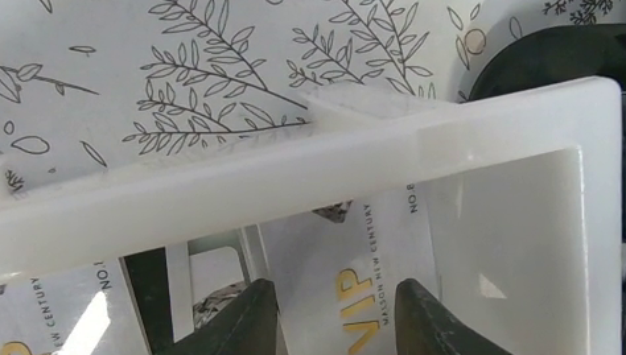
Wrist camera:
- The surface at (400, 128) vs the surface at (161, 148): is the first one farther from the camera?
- Nope.
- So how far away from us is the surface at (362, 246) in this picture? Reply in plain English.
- The camera sees the surface at (362, 246) at a depth of 6.7 inches.
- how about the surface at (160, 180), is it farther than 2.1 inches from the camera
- Yep.
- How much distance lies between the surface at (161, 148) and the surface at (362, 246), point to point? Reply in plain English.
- As the crow flies, the surface at (161, 148) to the surface at (362, 246) is 2.5 inches.
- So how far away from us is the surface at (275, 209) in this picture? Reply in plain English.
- The z-distance from the camera to the surface at (275, 209) is 3.4 inches.
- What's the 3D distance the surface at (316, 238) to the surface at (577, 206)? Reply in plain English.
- The 3D distance between the surface at (316, 238) and the surface at (577, 206) comes to 3.2 inches.
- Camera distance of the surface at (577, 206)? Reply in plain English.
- Looking through the camera, the surface at (577, 206) is about 3.9 inches away.
